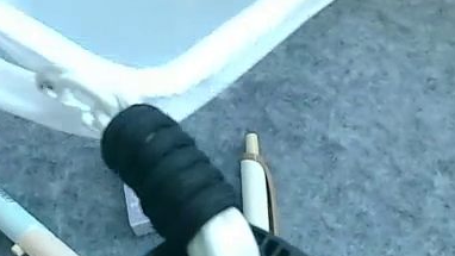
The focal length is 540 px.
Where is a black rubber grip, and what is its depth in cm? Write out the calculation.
Position in the image: (167, 168)
Edges: (118, 115), (205, 222)
Apparent size = √((205 − 118)² + (222 − 115)²) = 138 px
Actual size ≈ 2.9 cm
Depth = focal length × actual size ÷ apparent size = 540 × 2.9 ÷ 138 = 11.3 cm
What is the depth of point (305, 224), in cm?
23.4
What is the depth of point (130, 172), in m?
0.112
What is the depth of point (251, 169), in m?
0.238
